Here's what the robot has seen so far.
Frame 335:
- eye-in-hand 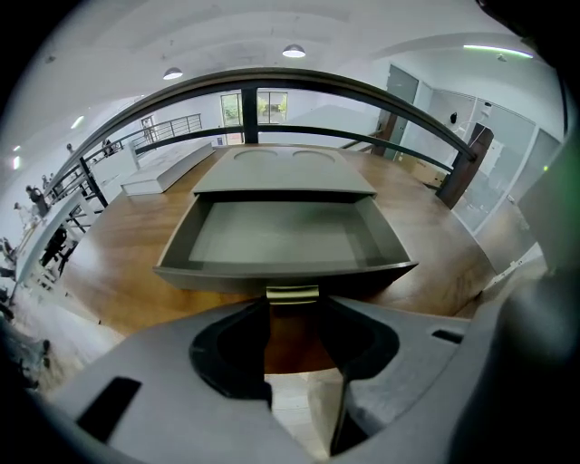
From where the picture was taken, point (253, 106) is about 431 mm away.
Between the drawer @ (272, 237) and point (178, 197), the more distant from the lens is point (178, 197).
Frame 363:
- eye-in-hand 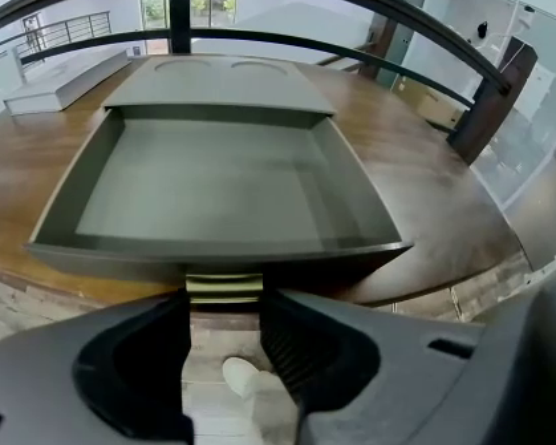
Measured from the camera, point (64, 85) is 156 mm away.
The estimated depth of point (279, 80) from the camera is 211 mm.
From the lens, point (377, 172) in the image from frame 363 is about 234 mm away.
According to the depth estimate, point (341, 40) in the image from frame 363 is 1632 mm from the camera.
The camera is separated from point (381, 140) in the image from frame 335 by 544 mm.
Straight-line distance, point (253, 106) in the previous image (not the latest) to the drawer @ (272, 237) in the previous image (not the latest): 607 mm.
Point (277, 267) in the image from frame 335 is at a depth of 118 mm.
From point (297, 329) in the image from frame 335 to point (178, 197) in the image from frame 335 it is 295 mm.
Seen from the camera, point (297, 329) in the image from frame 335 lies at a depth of 101 mm.
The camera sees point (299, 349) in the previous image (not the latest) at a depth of 89 mm.
